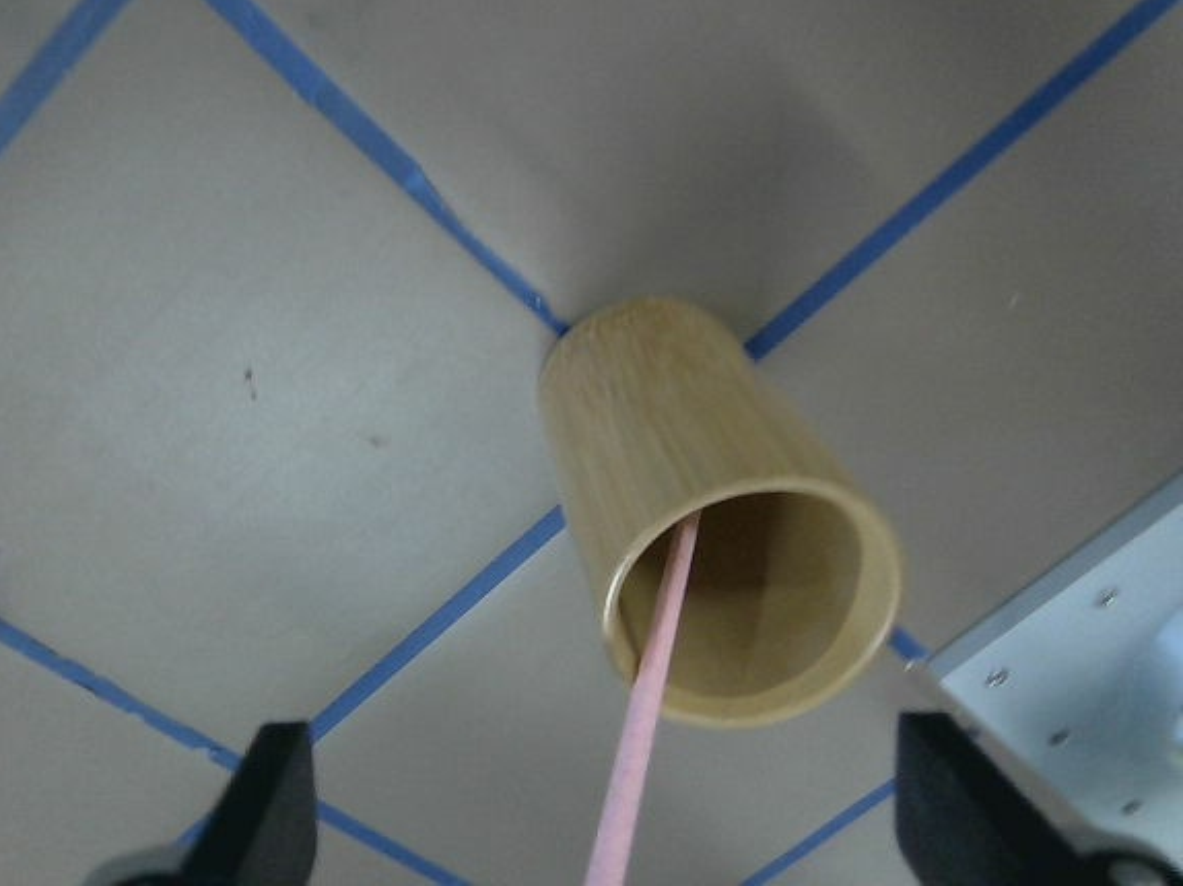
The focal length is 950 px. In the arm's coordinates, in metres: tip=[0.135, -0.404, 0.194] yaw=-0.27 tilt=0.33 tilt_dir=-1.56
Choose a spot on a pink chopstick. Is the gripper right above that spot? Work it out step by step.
Pink chopstick: pixel (613, 845)
Spot straight below the gripper: (504, 328)
Error right in the image ~ 0.006 m
Error up in the image ~ -0.046 m
Image right, in the arm's axes = (cos(yaw), sin(yaw)) = (cos(-0.27), sin(-0.27)) = (0.964, -0.267)
Image up, in the arm's axes = (-sin(yaw), cos(yaw)) = (0.267, 0.964)
Move = error right * image right + error up * image up = 0.006 * (0.964, -0.267) + (-0.046) * (0.267, 0.964) = (-0.006, -0.046) m
New position = tip + move = (0.135, -0.404) + (-0.006, -0.046) = (0.129, -0.450) m
Distance to move = sqrt((-0.006)**2 + (-0.046)**2) = 0.046 m
Lined up (within 0.02 m)? 0.046 >= 0.02, so no
